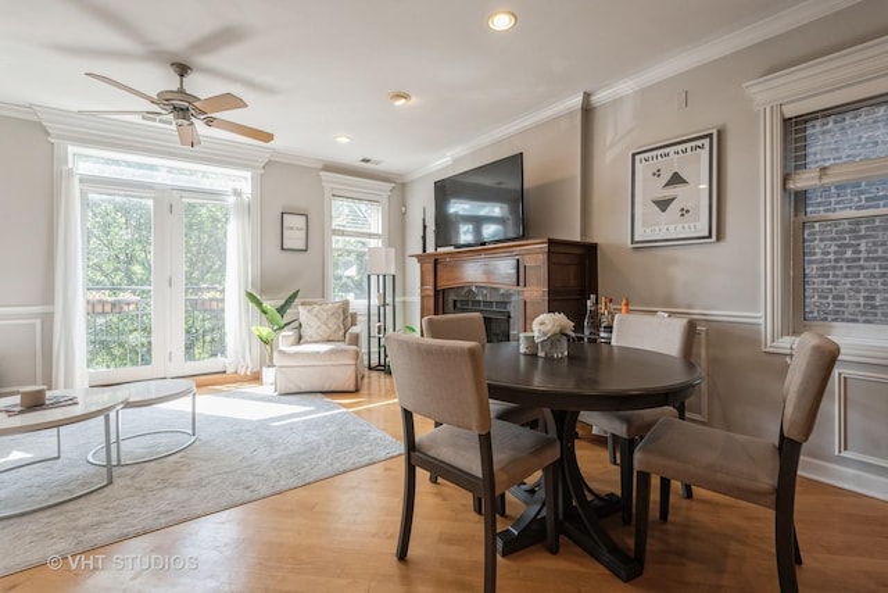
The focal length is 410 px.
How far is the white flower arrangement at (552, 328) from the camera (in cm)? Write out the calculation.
Endpoints: (531, 331), (573, 323)
True size: about 19.2 cm
Size in the image = sqrt((573 - 531)^2 + (331 - 323)^2) = 43 px
Distance from the camera = focal length * true size / size in the image = 410 * 19.2 / 43 = 183.1 cm
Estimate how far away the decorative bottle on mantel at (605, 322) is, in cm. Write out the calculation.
Endpoints: (606, 296), (606, 342)
True size: about 33.2 cm
Size in the image = 342 - 296 = 46 px
Distance from the camera = focal length * true size / size in the image = 410 * 33.2 / 46 = 295.9 cm
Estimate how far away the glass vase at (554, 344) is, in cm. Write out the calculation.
Endpoints: (537, 346), (568, 346)
True size: about 14.3 cm
Size in the image = 568 - 537 = 31 px
Distance from the camera = focal length * true size / size in the image = 410 * 14.3 / 31 = 189.1 cm
